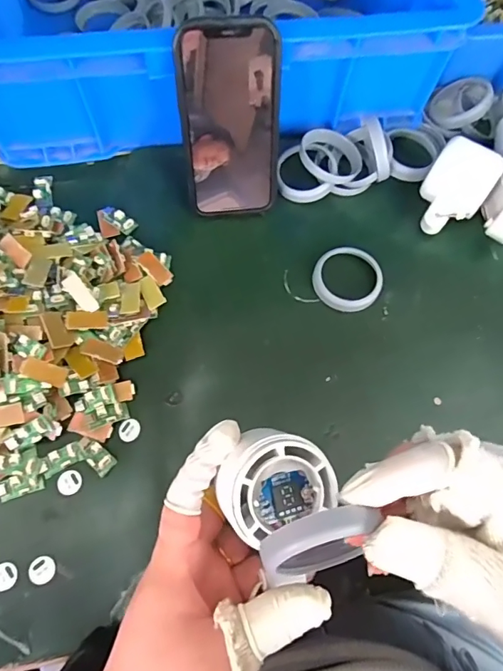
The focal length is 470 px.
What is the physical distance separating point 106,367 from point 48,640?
0.603 ft

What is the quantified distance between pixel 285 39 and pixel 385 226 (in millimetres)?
181

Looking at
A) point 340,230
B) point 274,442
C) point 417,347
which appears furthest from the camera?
point 340,230

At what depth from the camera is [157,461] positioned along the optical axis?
0.346 m

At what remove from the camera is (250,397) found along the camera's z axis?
37.2 cm

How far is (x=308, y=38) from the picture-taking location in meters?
0.358

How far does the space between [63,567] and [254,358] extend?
0.662 feet

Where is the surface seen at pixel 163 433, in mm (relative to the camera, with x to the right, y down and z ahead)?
(-67, 74, 352)

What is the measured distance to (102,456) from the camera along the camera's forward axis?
0.344m

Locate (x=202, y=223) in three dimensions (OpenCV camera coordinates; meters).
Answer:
(-0.044, -0.101, 0.419)

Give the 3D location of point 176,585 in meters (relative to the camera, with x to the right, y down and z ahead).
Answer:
(-0.037, 0.122, 0.227)

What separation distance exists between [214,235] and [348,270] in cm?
12.1

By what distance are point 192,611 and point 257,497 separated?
0.062 metres

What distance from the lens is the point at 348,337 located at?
1.272ft

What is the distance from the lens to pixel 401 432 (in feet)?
1.181

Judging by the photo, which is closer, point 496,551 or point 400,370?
point 496,551

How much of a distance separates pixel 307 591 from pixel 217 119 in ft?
1.091

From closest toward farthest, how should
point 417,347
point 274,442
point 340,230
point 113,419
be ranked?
point 274,442 < point 113,419 < point 417,347 < point 340,230

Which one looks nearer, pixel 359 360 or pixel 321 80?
pixel 359 360

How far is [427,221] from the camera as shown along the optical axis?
1.356 feet

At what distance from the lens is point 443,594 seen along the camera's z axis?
0.191 meters

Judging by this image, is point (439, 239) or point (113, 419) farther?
point (439, 239)

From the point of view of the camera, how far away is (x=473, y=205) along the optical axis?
0.408 meters
